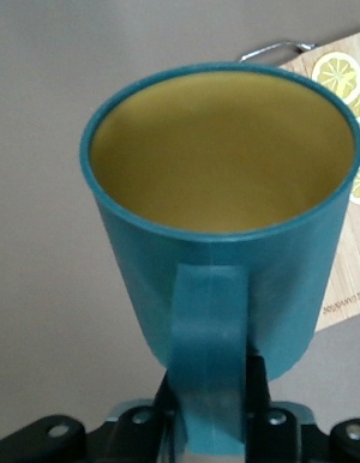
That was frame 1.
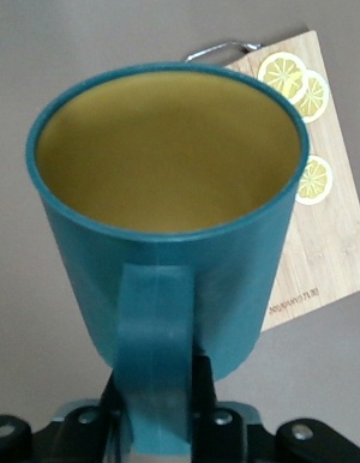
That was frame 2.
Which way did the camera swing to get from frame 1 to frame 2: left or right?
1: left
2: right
2
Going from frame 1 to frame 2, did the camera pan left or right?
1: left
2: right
2
